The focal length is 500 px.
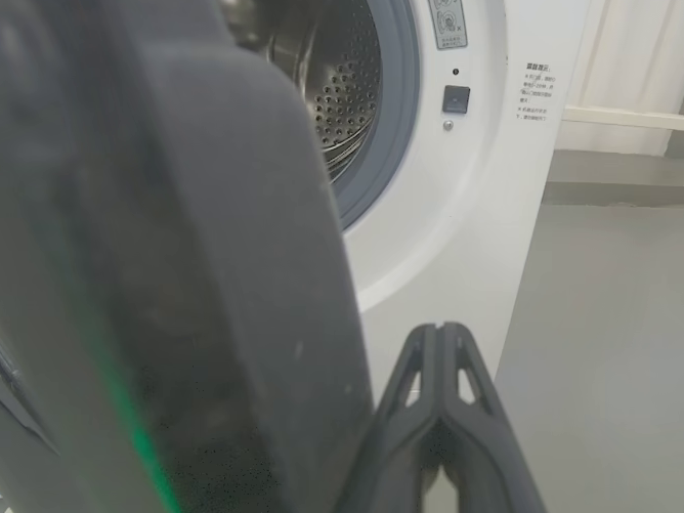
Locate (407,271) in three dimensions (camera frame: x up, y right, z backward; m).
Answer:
(-0.015, 0.061, -0.490)

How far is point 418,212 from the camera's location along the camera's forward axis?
1.525ft

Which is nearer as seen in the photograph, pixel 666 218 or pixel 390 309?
pixel 390 309

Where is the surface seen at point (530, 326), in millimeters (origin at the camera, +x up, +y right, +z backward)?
(-125, 329, -862)

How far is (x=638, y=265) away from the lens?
102.9 cm

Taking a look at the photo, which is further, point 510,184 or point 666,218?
point 666,218

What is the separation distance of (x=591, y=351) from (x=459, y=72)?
0.61m

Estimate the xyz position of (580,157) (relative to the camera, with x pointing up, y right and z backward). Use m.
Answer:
(0.287, 0.675, -1.365)

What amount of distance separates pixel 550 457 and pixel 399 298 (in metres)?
0.35

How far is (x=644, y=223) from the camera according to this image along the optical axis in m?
1.20

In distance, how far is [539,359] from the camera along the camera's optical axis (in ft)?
2.61

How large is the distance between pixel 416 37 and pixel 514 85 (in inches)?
3.38

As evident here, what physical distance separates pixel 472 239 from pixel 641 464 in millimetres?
438

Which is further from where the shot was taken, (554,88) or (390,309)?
(390,309)

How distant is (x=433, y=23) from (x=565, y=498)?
56.3cm

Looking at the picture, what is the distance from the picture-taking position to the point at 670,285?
96.8 cm

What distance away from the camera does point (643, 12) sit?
45.82 inches

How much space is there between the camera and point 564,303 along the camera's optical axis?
91.9 centimetres

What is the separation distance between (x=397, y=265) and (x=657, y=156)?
1351 millimetres

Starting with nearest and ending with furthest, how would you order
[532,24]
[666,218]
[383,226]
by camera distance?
[532,24]
[383,226]
[666,218]

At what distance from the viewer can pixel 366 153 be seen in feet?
1.43

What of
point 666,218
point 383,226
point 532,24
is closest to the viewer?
point 532,24

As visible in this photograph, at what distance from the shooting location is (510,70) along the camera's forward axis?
0.38 metres
